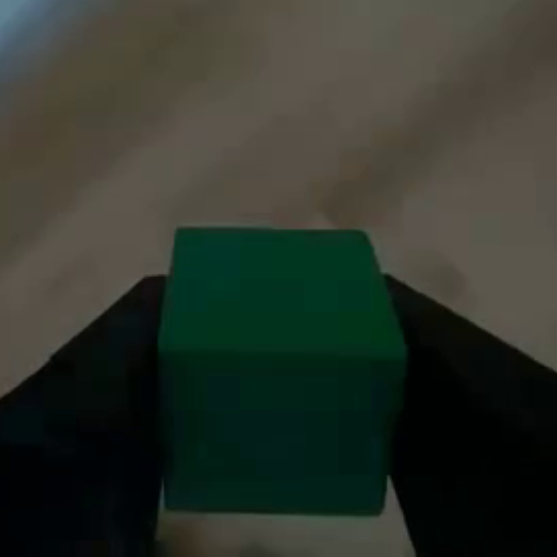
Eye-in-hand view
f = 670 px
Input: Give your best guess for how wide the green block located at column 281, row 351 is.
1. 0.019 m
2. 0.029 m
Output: 2
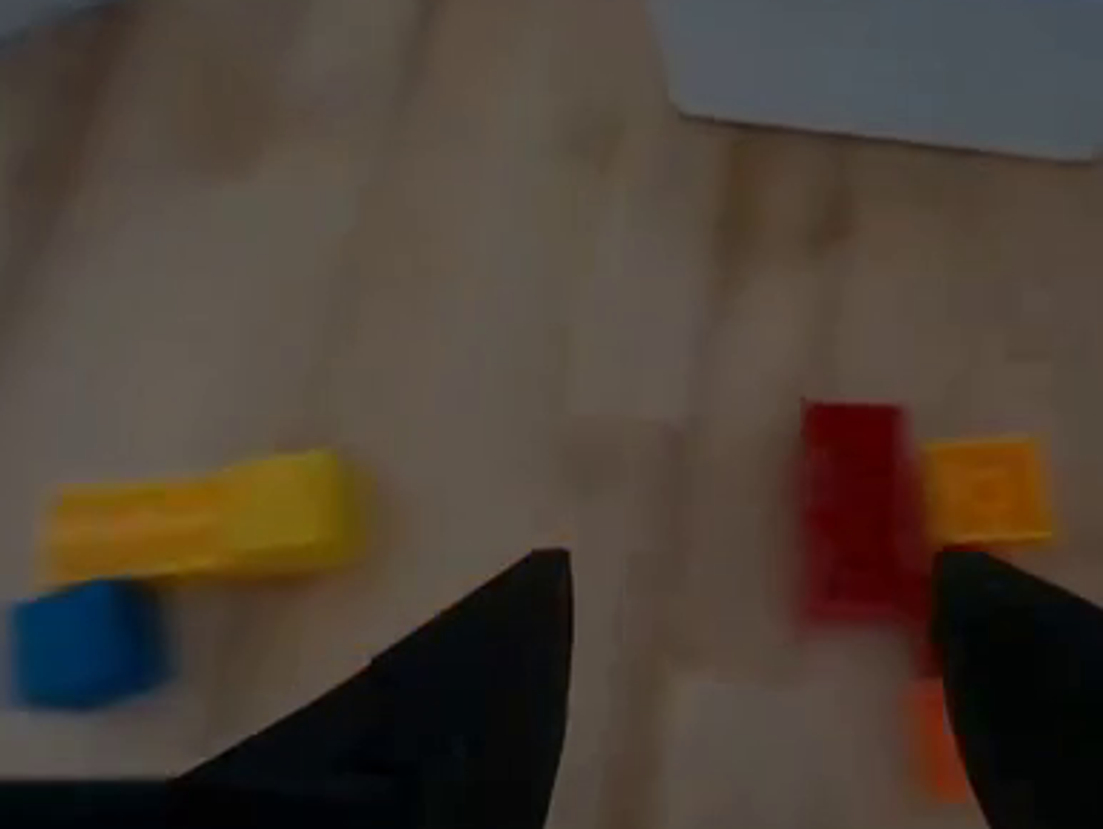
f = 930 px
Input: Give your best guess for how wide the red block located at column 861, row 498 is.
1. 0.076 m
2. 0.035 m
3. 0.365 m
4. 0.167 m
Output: 2
